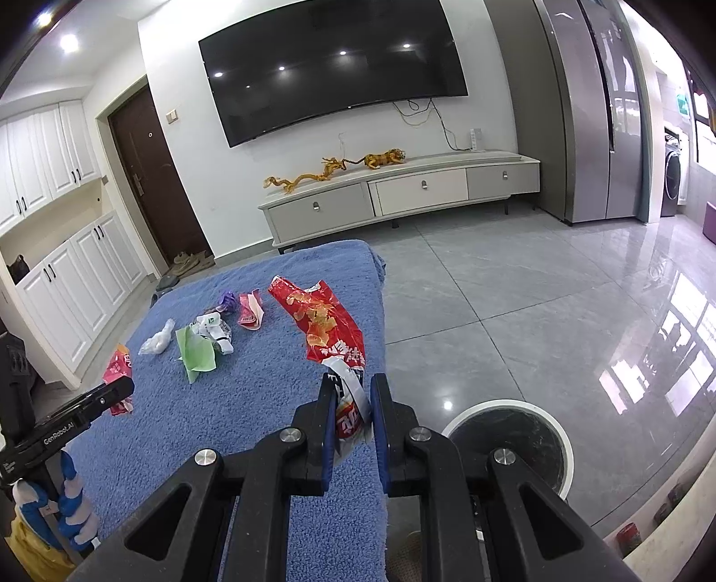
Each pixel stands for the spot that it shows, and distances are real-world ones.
Question: distance between the point at (341, 426) and the point at (477, 238)?
Answer: 1.56 m

Question: Judging from the image, how far is the point at (415, 209) from the point at (367, 151)?
Answer: 0.50 m

Question: Nearer to camera: the point at (341, 426), or the point at (477, 238)?
Answer: the point at (341, 426)

